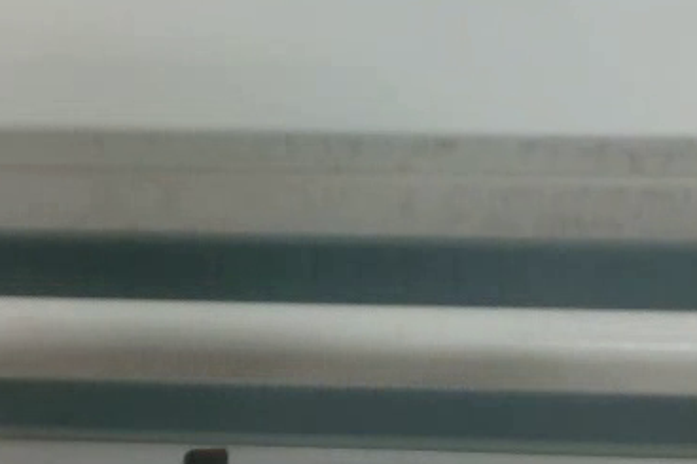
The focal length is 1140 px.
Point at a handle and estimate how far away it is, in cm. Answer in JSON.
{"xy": [307, 345], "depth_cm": 29.5}
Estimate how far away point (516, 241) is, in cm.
33.0
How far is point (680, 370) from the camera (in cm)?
29.5
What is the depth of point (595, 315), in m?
0.297
